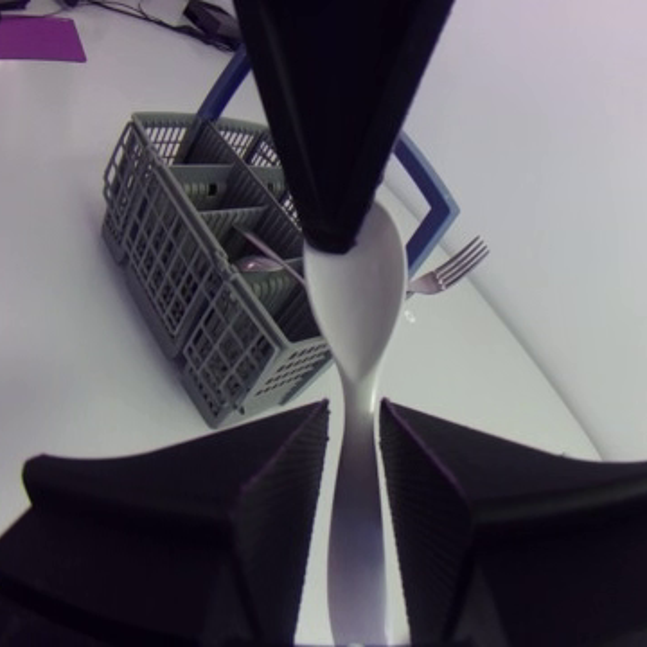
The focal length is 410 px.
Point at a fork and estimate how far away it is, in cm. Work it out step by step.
Position in the image: (430, 284)
Edge pixels: (416, 294), (486, 246)
Apparent size = sqrt((486 - 416)**2 + (294 - 246)**2) = 85 px
True size ~ 6.5 cm
Depth = focal length * true size / apparent size = 410 * 6.5 / 85 = 31.4 cm
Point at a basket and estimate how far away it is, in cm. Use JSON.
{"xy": [193, 173], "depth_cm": 27.4}
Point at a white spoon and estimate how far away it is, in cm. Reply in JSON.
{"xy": [358, 279], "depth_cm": 10.4}
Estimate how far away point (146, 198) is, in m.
0.250
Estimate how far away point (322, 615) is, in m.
0.218
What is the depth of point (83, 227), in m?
0.301
